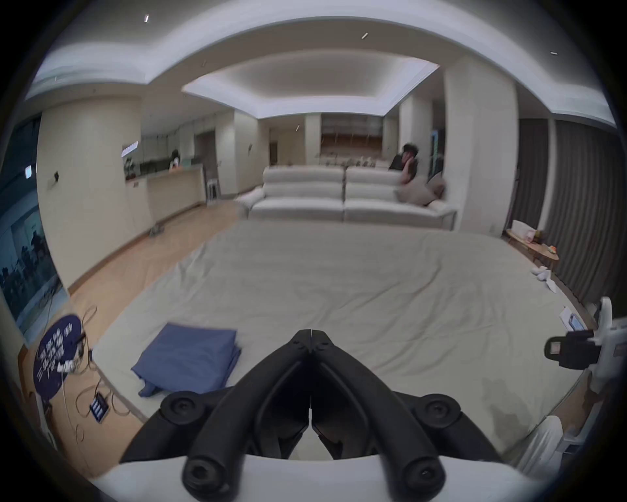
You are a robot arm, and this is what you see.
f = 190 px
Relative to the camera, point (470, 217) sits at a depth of 61.2 in.
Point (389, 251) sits 30.9 in from the camera.
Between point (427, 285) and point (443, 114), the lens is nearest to point (427, 285).
